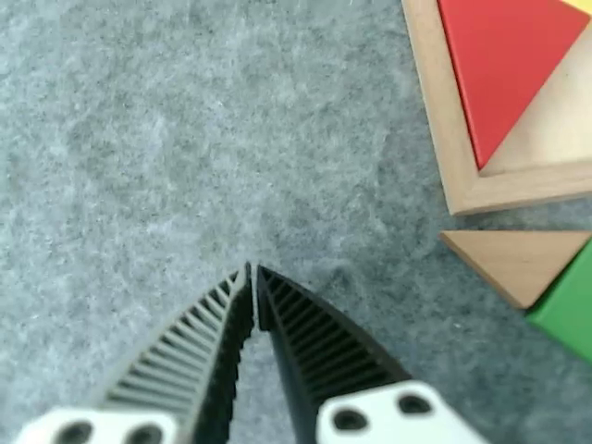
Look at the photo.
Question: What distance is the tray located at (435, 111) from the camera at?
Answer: 138 millimetres

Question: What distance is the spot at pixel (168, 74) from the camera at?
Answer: 160 millimetres

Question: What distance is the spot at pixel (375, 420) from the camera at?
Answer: 70 millimetres

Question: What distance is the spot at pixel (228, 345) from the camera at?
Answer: 98 millimetres

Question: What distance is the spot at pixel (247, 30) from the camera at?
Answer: 159 millimetres

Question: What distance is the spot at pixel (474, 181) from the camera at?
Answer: 134 millimetres

